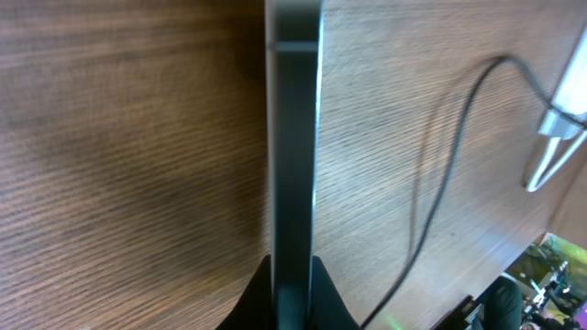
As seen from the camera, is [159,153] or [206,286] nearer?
[159,153]

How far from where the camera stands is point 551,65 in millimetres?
269

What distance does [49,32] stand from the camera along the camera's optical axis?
70mm

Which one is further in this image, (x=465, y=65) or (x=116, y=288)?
(x=465, y=65)

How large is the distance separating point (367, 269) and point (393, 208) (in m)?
0.054

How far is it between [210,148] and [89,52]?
0.146 feet

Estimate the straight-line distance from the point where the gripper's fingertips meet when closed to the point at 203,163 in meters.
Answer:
0.048

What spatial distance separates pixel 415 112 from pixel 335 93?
0.068 meters

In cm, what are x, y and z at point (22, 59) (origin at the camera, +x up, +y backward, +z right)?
(2.5, -6.9, -6.4)

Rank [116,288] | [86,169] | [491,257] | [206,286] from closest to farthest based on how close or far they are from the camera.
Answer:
[86,169]
[116,288]
[206,286]
[491,257]

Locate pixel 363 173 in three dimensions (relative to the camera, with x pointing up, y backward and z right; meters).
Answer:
(-0.004, -0.168, 0.039)

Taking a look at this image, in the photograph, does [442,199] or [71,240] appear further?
[442,199]

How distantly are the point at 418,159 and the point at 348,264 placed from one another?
3.36 inches

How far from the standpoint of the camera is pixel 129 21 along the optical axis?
78mm

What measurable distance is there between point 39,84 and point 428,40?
0.527ft

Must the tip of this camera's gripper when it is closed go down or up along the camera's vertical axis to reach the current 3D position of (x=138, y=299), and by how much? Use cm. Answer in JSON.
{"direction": "down", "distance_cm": 1.9}

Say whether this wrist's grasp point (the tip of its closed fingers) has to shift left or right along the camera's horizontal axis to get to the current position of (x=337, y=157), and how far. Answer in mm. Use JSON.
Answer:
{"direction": "right", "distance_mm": 22}

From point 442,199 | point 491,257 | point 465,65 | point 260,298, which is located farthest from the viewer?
point 491,257

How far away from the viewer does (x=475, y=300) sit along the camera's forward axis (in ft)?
1.771

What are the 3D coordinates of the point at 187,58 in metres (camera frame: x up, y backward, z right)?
(0.032, -0.089, -0.032)

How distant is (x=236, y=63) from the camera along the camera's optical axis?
3.87 inches

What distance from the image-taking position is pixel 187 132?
0.099 m

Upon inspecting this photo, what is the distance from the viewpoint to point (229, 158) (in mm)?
112

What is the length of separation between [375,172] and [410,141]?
0.031 metres

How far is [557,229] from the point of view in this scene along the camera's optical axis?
706mm

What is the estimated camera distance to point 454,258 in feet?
1.154

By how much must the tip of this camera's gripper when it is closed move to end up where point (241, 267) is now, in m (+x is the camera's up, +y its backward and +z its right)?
(-0.015, -0.047, -0.024)
